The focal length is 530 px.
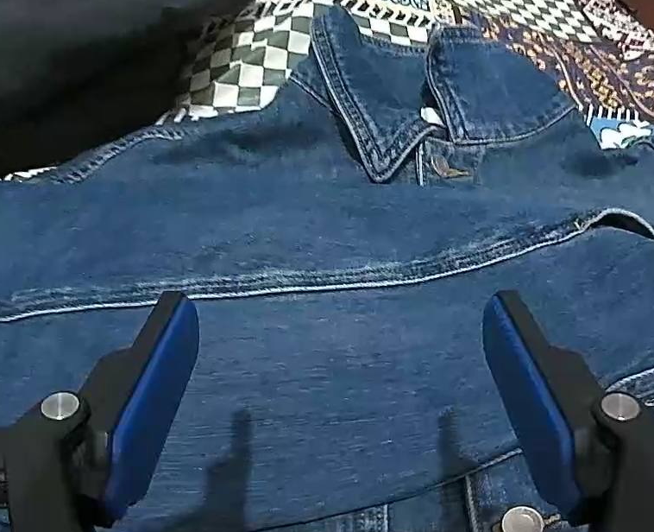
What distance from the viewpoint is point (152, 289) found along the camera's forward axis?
0.758 feet

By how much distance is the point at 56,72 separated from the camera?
250 mm

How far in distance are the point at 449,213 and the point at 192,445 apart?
6.66 inches

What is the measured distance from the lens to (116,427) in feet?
0.26

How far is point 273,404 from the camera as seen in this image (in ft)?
0.67

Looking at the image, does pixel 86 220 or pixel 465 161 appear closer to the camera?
pixel 86 220

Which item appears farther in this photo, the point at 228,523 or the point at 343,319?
the point at 343,319

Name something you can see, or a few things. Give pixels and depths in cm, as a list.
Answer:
- blue denim jacket [341,232]: 26.0 cm
- folded black garment [30,42]: 23.9 cm

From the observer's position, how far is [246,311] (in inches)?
8.98

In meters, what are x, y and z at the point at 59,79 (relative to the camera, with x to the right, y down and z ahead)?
(-0.150, -0.097, 0.254)

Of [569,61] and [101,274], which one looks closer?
[101,274]

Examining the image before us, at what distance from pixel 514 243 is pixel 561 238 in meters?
0.02

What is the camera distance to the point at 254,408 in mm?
203

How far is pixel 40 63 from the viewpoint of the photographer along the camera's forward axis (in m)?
0.24

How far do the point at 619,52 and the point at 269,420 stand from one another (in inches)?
18.73

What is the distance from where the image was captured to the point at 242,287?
9.26 inches

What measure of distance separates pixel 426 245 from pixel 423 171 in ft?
0.17

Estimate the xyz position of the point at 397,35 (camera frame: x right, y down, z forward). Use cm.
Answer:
(5.0, -16.2, 34.8)
